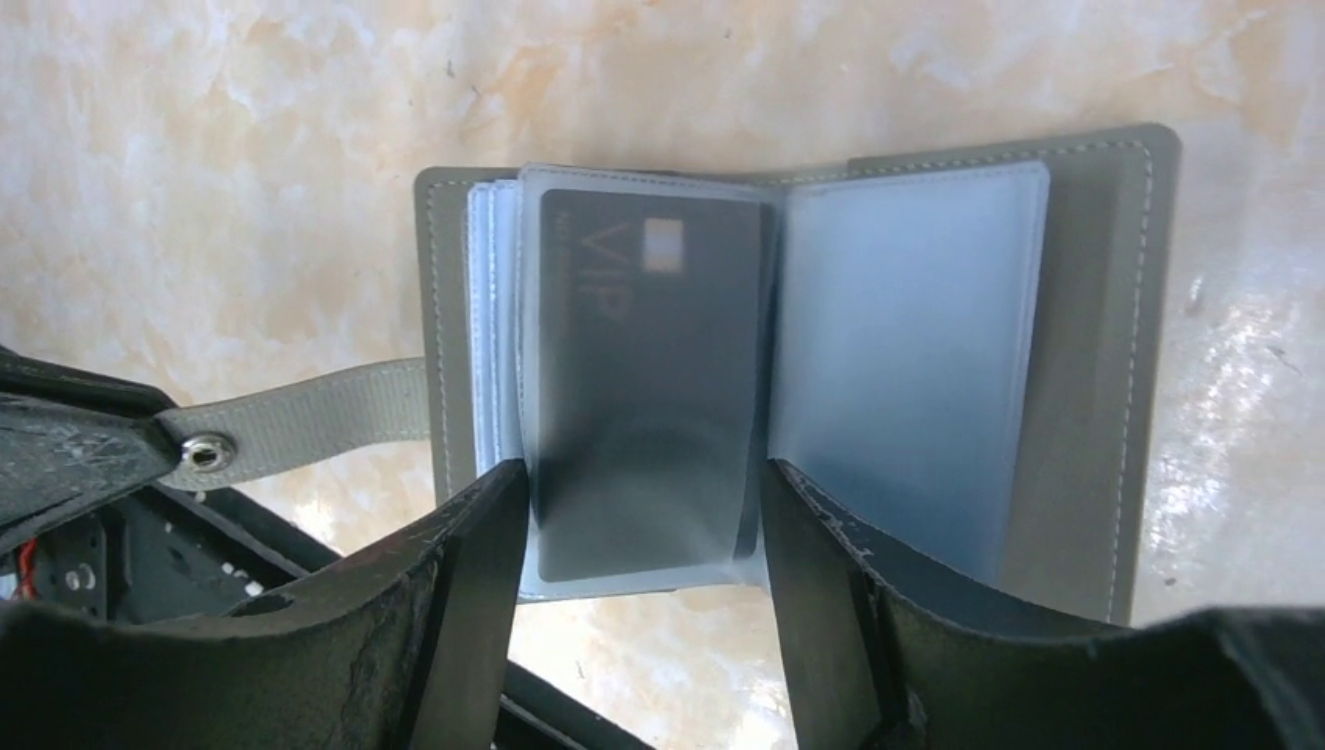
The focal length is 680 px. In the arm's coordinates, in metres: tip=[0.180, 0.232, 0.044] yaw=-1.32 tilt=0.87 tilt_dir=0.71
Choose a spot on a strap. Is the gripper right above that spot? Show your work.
Strap: at (255, 436)
Where the gripper would land: (645, 472)
Gap right in the picture ~ -0.074 m
Gap up in the picture ~ 0.008 m
Picture right, in the arm's axes = (cos(yaw), sin(yaw)) = (cos(-1.32), sin(-1.32)) = (0.248, -0.969)
Picture up, in the arm's axes = (-sin(yaw), cos(yaw)) = (0.969, 0.248)
Move = gap right * picture right + gap up * picture up = -0.074 * (0.248, -0.969) + 0.008 * (0.969, 0.248) = (-0.011, 0.074) m
New position = tip + move = (0.180, 0.232) + (-0.011, 0.074) = (0.169, 0.306) m
Distance to move = sqrt((-0.011)**2 + 0.074**2) = 0.075 m
Lined up (within 0.02 m)? 0.075 >= 0.02, so no
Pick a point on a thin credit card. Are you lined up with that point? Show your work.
Thin credit card: at (650, 258)
Where the gripper would land: (645, 472)
Gap right in the picture ~ 0.002 m
Gap up in the picture ~ 0.046 m
Picture right, in the arm's axes = (cos(yaw), sin(yaw)) = (cos(-1.32), sin(-1.32)) = (0.248, -0.969)
Picture up, in the arm's axes = (-sin(yaw), cos(yaw)) = (0.969, 0.248)
Move = gap right * picture right + gap up * picture up = 0.002 * (0.248, -0.969) + 0.046 * (0.969, 0.248) = (0.045, 0.009) m
New position = tip + move = (0.180, 0.232) + (0.045, 0.009) = (0.225, 0.241) m
Distance to move = sqrt(0.045**2 + 0.009**2) = 0.046 m
Lined up (within 0.02 m)? 0.046 >= 0.02, so no
